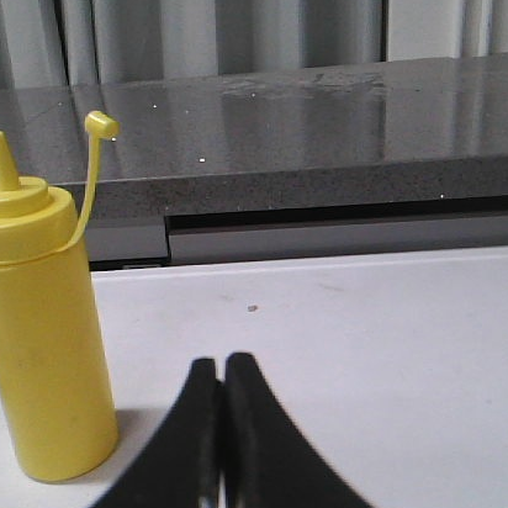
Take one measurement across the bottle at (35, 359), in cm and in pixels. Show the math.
True size ≈ 17.8 cm
Edges: (35, 176), (35, 479)
Apparent size = 479 − 176 = 303 px
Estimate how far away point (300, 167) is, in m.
0.574
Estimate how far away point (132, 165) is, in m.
0.618
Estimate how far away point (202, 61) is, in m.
1.157
